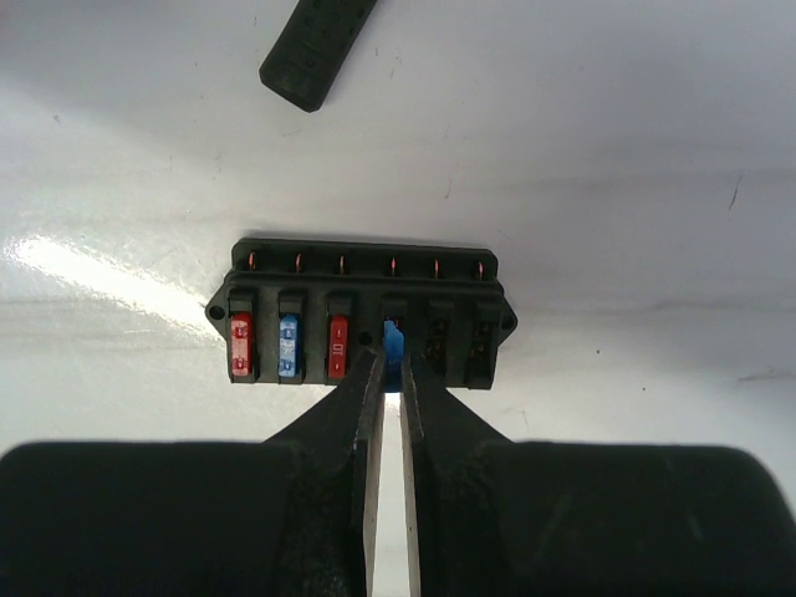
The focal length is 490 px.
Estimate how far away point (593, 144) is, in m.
0.174
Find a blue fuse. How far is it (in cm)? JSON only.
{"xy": [289, 323], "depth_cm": 16.0}
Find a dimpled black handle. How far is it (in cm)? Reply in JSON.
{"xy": [300, 69], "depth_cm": 14.7}
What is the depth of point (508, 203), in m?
0.179
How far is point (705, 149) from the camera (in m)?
0.177
